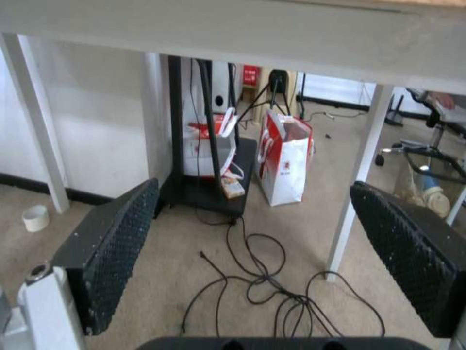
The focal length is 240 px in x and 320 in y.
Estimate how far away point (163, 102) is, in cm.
109.9
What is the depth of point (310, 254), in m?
1.058
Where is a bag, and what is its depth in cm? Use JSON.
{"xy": [285, 147], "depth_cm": 115.4}
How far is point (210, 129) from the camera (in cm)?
106.0
